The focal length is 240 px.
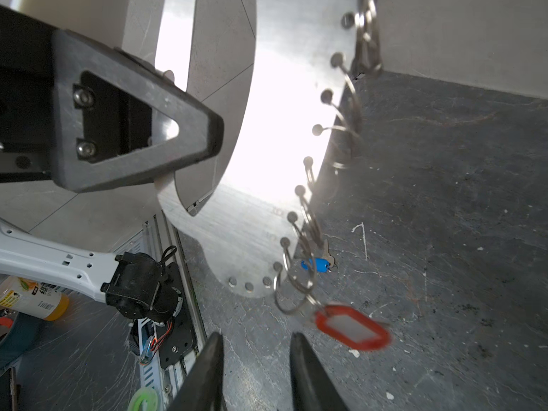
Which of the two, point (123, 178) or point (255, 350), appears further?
point (255, 350)

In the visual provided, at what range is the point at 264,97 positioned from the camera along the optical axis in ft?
0.294

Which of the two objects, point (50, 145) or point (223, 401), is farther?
point (223, 401)

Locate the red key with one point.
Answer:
(353, 327)

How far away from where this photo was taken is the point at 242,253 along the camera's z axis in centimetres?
10.4

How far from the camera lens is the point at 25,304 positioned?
20.09 inches

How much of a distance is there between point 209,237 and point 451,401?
0.328 meters

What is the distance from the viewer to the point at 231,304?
0.428 meters

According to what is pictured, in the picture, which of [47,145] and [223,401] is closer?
[47,145]

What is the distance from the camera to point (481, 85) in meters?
0.538

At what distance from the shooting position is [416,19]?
57.5 cm

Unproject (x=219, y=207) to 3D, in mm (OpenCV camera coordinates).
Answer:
(-25, 1, 104)

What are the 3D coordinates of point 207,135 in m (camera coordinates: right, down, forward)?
(-0.027, -0.026, 0.093)

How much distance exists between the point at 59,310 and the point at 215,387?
0.747 m

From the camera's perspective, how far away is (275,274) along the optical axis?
101mm

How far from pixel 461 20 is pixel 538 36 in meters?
0.128

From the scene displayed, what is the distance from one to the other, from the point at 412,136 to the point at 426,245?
0.241 meters

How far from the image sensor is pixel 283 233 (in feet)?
0.319
